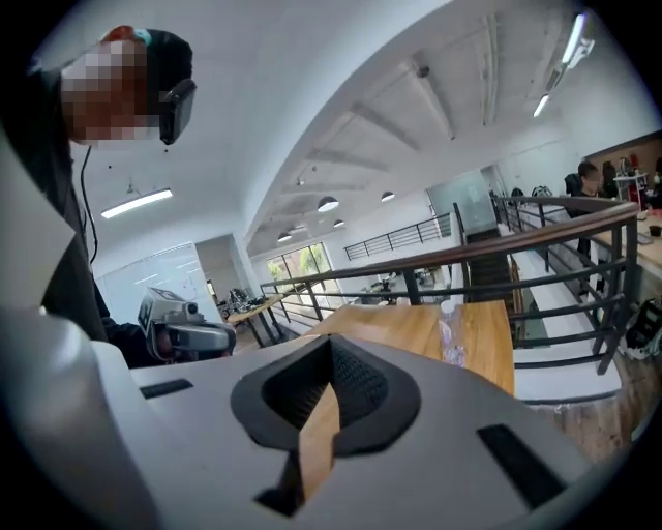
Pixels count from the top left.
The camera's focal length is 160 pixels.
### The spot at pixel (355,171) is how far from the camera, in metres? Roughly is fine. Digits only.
4.51

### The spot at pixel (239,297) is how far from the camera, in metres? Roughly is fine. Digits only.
2.09

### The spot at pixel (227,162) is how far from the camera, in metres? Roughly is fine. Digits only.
2.19

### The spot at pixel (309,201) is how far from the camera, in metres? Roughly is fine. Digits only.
5.49

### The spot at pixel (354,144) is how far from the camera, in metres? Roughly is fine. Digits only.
3.38

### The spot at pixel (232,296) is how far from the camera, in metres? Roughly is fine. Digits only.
2.09

